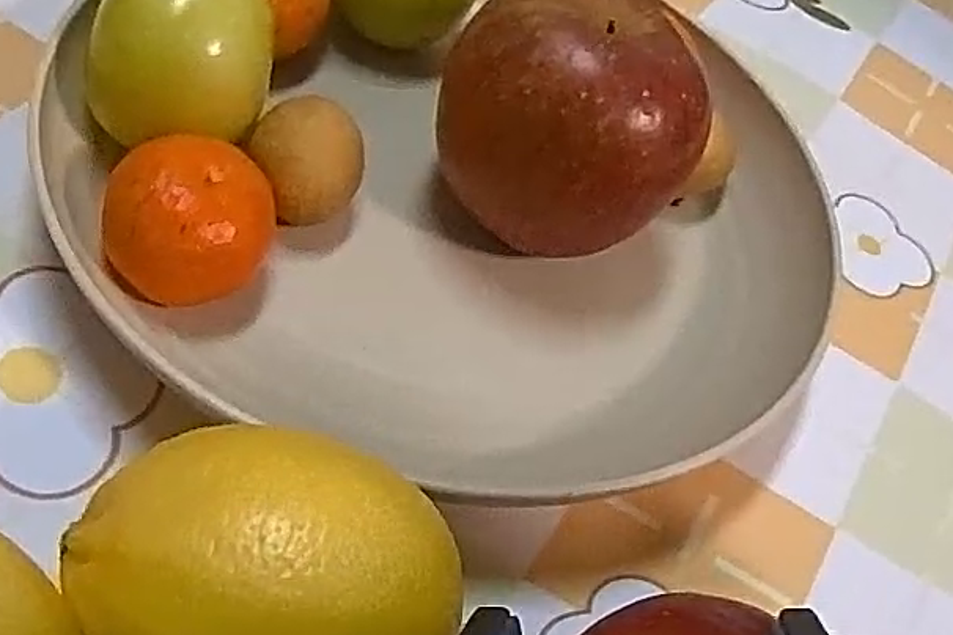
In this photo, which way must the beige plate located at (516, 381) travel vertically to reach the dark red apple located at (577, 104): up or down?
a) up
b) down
a
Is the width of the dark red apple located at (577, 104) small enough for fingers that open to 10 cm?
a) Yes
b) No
a
